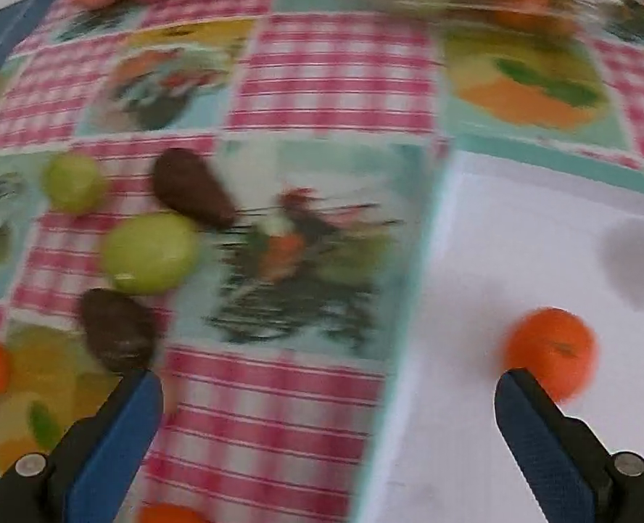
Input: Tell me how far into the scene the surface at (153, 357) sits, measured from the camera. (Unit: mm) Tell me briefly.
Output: Looking through the camera, the surface at (153, 357) is about 202 mm away.
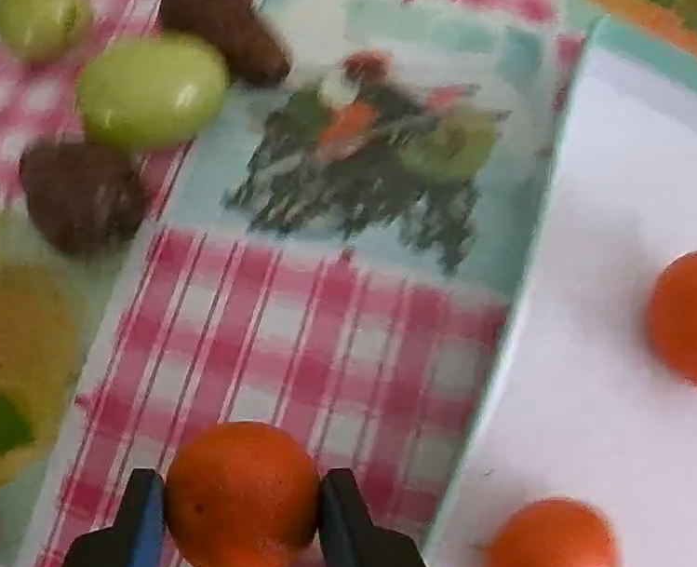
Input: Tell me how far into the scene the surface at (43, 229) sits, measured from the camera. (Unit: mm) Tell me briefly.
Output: Looking through the camera, the surface at (43, 229) is about 153 mm away.
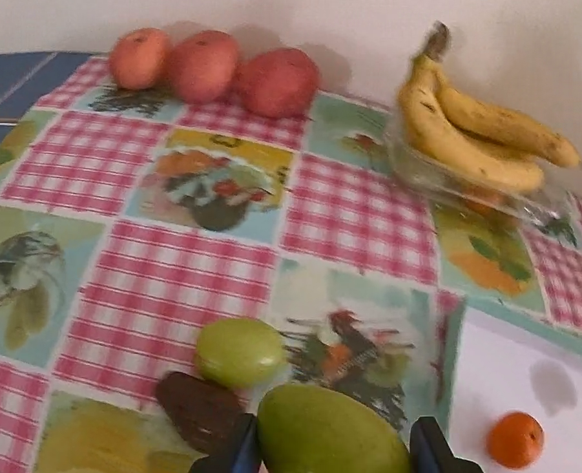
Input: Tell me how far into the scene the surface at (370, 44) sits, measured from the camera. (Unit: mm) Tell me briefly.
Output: Looking through the camera, the surface at (370, 44) is about 413 mm away.
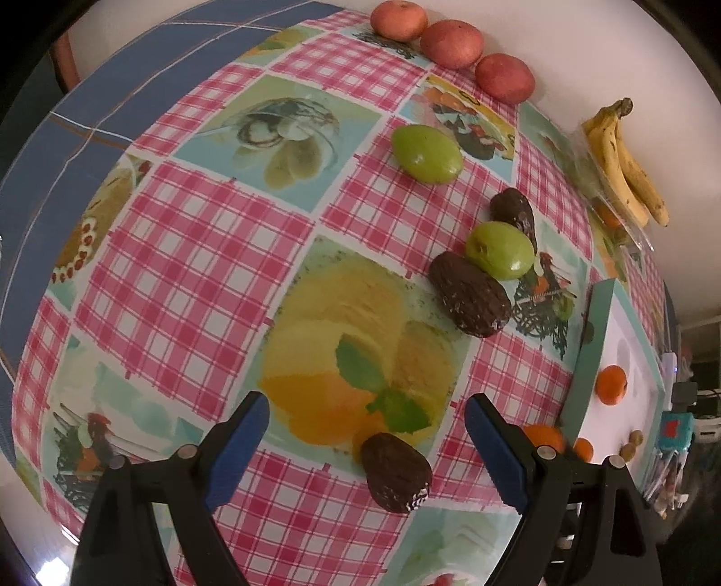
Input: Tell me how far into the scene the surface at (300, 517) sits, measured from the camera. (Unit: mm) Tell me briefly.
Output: Looking through the camera, the surface at (300, 517) is about 122 mm away.
